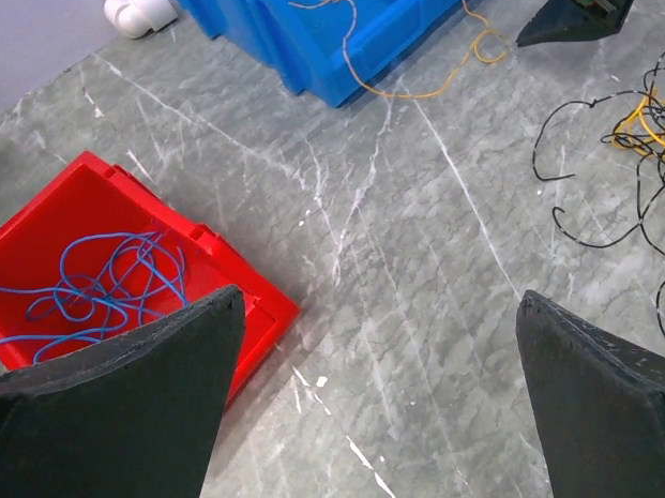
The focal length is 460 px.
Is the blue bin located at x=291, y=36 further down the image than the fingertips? No.
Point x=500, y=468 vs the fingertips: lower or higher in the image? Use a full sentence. In the image, point x=500, y=468 appears lower than the fingertips.
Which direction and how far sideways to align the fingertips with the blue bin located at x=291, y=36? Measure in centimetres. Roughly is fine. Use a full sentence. The lateral move that lines the hand up with the blue bin located at x=291, y=36 is 7 cm left.
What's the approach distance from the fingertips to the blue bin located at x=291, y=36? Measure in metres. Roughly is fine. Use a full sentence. The axial distance from the jaws to the blue bin located at x=291, y=36 is 0.24 m.
